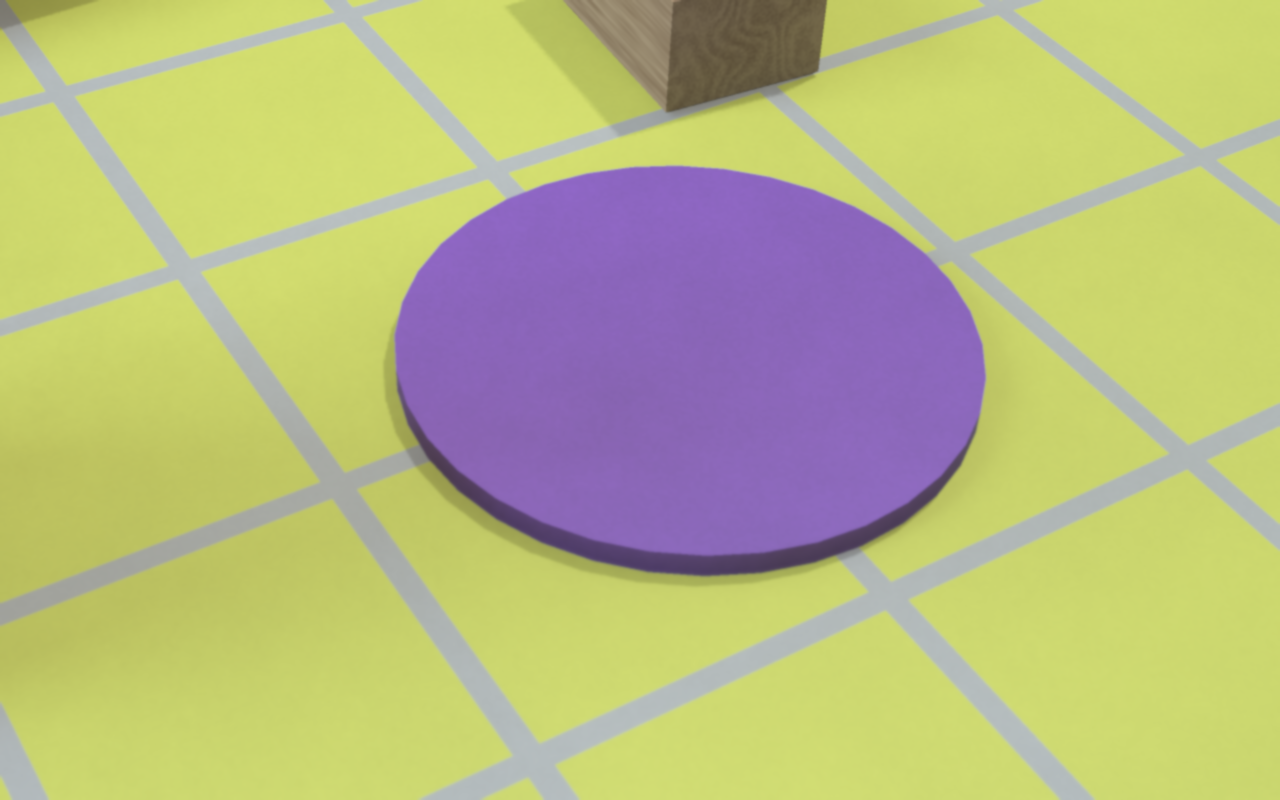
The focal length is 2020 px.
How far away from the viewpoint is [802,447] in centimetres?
27.7

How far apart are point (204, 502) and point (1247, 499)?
143 millimetres

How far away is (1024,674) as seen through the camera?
0.835ft

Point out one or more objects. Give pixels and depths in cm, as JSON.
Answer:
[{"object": "coaster", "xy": [689, 370], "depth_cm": 28.8}]

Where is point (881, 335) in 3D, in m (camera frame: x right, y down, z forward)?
(0.035, -0.009, 0.296)

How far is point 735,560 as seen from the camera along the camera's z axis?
0.863ft

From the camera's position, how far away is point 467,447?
0.274 meters

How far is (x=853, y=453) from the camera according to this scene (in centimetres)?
27.7

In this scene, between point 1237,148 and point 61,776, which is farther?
point 1237,148

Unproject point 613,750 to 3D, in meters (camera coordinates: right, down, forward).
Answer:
(-0.003, 0.042, 0.243)

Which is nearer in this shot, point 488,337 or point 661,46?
point 488,337

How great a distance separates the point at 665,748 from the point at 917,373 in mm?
75

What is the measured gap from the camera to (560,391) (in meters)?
0.284

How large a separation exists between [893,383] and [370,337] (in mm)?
76

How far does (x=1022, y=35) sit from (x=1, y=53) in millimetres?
180

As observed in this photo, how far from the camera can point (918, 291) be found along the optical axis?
30.4 centimetres

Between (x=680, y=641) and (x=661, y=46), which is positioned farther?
(x=661, y=46)

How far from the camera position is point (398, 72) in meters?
0.348
